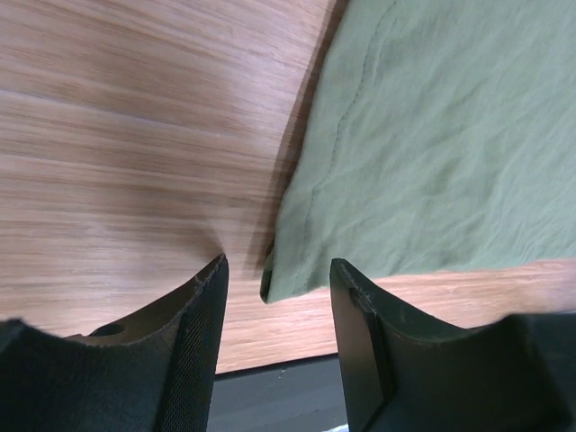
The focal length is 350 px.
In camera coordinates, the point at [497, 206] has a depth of 217 millimetres.
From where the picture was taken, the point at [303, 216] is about 152 millimetres away.
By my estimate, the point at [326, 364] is 245 millimetres from the camera.
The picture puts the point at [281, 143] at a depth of 128 millimetres.
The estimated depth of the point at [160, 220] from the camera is 126 millimetres.
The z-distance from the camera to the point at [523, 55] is 152 millimetres.
